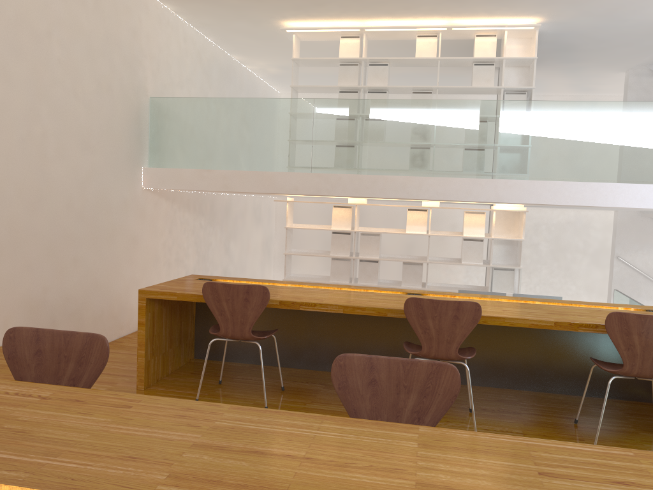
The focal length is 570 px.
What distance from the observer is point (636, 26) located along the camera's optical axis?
6393 millimetres

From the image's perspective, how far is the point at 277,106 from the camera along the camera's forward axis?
5.89m

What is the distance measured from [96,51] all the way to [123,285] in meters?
2.29

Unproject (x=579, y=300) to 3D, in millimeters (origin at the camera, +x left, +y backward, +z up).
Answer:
(-4663, -10429, -1017)

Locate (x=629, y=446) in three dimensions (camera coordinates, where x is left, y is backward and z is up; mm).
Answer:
(-1526, -2846, -1016)

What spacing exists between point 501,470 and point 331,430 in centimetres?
40

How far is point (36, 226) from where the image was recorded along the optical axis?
4.50m

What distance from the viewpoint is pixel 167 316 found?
11.9ft

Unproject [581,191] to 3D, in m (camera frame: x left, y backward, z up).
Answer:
(-2.39, -5.30, 0.50)

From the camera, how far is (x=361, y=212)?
436 inches

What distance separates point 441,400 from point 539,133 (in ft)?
14.4

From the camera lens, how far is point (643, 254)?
8.39m

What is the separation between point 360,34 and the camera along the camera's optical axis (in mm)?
6873

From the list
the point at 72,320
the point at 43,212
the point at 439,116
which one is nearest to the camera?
the point at 43,212

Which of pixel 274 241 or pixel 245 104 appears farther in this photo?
pixel 274 241

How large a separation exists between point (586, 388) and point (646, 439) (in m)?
0.37

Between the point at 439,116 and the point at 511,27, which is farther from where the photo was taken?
the point at 511,27

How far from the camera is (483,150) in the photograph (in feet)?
18.2

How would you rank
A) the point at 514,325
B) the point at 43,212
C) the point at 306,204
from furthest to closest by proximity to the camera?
the point at 306,204 > the point at 43,212 > the point at 514,325

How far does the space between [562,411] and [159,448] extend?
2.76 m

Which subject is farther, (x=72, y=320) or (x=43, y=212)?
(x=72, y=320)

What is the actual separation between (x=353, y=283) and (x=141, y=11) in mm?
3841

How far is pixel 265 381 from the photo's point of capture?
3.64 meters
